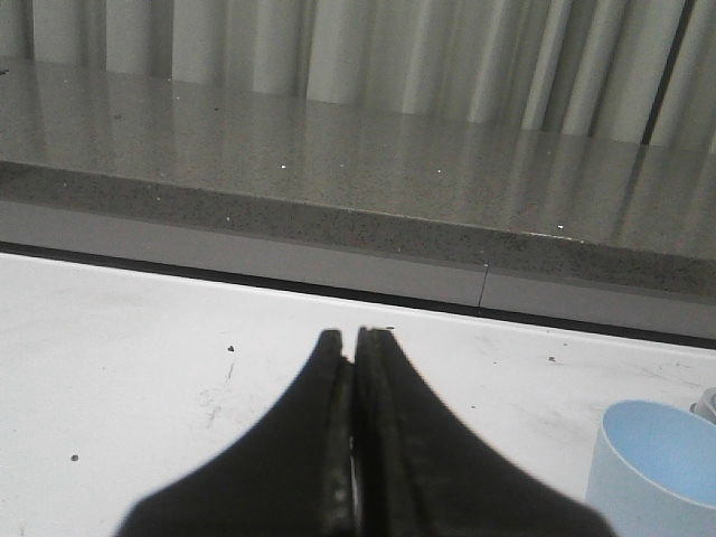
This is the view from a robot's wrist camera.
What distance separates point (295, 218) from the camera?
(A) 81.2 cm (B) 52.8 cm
(B)
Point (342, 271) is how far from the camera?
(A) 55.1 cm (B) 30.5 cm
(A)
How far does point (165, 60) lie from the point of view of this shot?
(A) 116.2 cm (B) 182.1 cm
(A)
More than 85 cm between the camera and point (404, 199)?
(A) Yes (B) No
(B)
